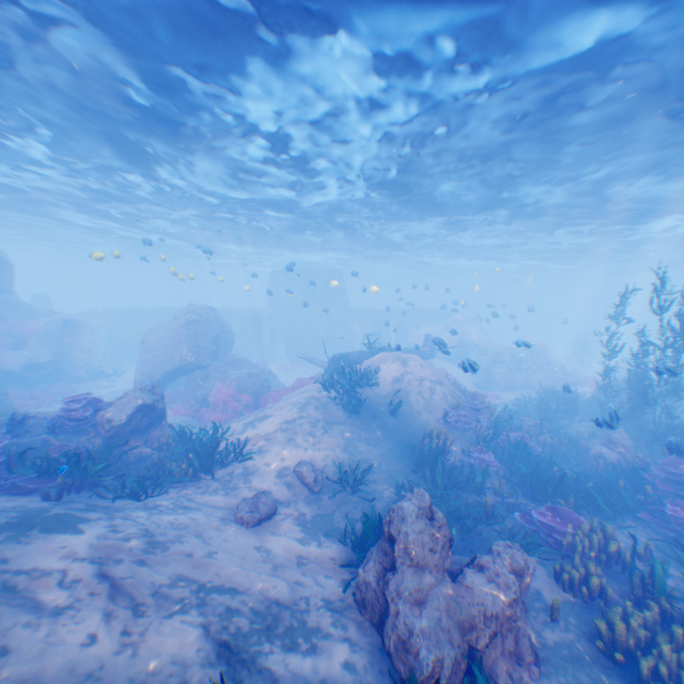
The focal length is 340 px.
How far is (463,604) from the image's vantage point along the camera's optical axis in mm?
5531

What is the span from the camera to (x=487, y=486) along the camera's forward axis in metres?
10.5

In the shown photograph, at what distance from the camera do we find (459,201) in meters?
21.0

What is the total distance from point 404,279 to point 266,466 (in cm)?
5982

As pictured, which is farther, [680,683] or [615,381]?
[615,381]

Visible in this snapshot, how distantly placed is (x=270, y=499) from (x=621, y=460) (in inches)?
529

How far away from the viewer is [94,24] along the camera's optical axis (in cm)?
873

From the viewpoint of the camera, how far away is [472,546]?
840 centimetres

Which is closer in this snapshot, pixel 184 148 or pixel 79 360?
pixel 184 148

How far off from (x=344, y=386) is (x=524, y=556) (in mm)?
9038

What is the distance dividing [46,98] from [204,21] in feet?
25.5

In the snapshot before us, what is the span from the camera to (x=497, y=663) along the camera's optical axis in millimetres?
5305

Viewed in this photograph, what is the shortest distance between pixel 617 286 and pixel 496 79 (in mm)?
74119

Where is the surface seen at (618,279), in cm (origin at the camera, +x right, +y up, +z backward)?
(4443, 1005, -5500)

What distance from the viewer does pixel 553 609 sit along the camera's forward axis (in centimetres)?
637

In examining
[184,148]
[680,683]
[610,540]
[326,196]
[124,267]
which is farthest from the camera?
[124,267]

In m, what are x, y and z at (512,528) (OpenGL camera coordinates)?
(4.57, -5.00, -9.17)

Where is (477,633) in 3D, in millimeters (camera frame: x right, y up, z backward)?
(2100, -4524, -5312)

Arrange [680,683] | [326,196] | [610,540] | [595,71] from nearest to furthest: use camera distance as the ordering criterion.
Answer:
[680,683], [610,540], [595,71], [326,196]

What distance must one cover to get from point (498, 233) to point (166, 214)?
26623mm

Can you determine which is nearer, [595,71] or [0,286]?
[595,71]

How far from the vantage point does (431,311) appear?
44062 millimetres

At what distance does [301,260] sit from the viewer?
46.8 metres
